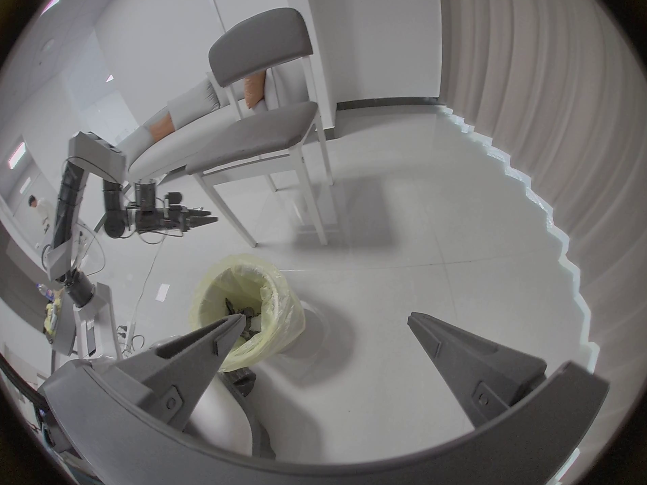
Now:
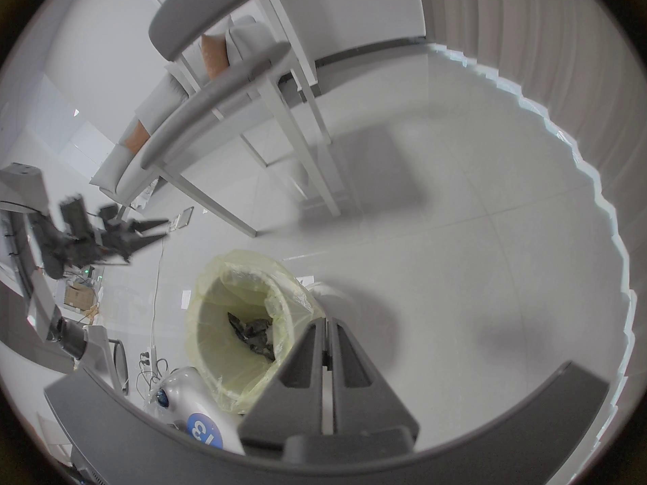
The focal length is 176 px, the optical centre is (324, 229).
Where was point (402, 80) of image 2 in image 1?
[405, 139]
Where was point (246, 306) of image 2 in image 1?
[242, 295]
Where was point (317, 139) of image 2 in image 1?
[322, 178]
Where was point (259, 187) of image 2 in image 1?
[266, 207]
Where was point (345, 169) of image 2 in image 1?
[339, 208]
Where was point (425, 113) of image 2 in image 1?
[415, 173]
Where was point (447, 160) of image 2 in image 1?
[421, 216]
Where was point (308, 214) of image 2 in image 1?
[302, 238]
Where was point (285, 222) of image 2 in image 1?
[281, 240]
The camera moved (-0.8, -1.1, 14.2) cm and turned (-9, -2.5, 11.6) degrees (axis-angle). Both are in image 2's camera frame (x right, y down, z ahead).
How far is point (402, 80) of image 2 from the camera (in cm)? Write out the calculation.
Match in image 1: (405, 139)
Lens distortion: too large to triangulate
Depth by eye ~ 79.0 cm
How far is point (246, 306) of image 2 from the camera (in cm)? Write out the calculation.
Match in image 1: (242, 295)
Lens distortion: too large to triangulate
Depth by eye ~ 32.2 cm
